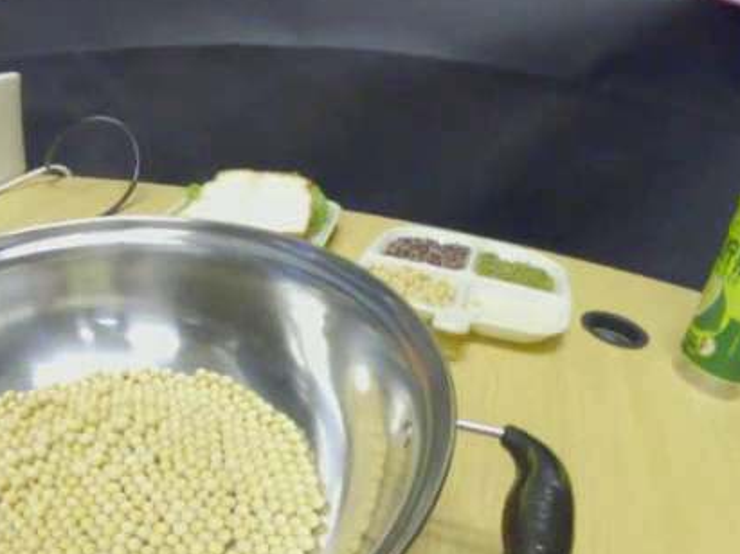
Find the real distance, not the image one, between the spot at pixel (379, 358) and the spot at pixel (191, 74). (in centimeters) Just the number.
61.6
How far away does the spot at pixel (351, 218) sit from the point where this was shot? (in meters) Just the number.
0.570
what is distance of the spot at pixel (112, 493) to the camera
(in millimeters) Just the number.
185
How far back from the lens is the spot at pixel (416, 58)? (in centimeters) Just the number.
61.8
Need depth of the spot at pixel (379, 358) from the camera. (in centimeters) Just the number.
21.3
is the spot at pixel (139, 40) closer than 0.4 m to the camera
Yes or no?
no
